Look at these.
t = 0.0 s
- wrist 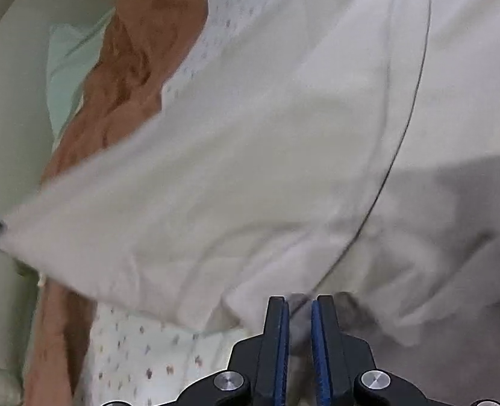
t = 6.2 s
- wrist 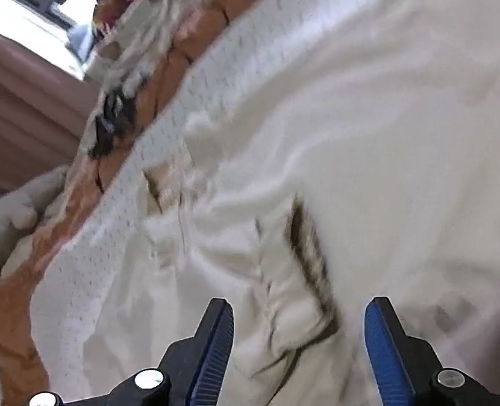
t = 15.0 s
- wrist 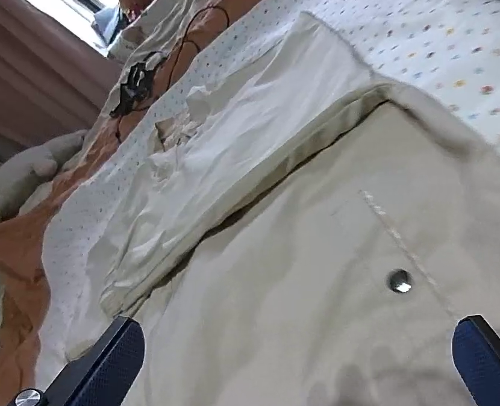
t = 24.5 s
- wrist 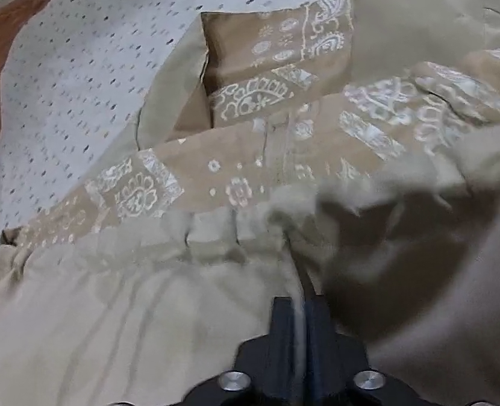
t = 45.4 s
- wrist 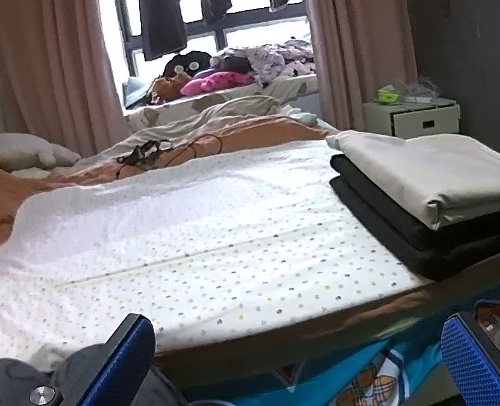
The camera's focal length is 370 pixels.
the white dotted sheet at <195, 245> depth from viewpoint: 74.9 centimetres
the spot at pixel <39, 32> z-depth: 181.5 centimetres
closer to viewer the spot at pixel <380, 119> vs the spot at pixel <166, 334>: The spot at pixel <166, 334>
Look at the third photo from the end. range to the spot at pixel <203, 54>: 77.7 centimetres
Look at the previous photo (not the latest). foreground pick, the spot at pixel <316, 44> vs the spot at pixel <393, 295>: The spot at pixel <393, 295>
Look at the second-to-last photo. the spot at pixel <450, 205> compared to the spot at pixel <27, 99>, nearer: The spot at pixel <450, 205>
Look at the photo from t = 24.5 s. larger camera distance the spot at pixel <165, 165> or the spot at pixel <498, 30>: The spot at pixel <165, 165>
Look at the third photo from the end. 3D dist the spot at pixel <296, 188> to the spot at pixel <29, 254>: 102.8 centimetres
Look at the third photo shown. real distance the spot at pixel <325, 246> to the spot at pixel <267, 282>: 5.4 centimetres
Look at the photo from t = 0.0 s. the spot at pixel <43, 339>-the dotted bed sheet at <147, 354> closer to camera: The dotted bed sheet at <147, 354>
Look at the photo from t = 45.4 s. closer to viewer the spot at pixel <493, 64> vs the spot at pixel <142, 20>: The spot at pixel <493, 64>
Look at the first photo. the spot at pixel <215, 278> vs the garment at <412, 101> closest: The garment at <412, 101>
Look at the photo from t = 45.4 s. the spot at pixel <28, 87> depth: 192.5 centimetres
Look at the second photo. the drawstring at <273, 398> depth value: 21.7 centimetres
